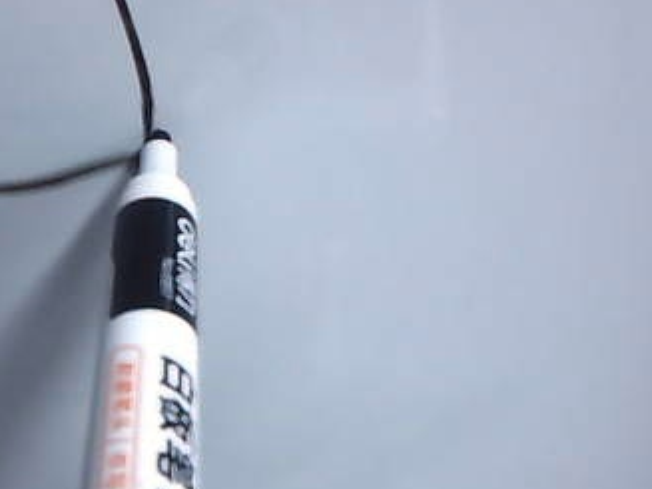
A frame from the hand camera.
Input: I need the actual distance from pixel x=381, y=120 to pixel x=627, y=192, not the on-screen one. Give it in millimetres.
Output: roughly 48 mm
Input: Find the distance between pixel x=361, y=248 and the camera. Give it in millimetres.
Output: roughly 191 mm
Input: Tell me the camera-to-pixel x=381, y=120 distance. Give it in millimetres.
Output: roughly 175 mm
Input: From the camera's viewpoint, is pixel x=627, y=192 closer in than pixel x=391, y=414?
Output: yep
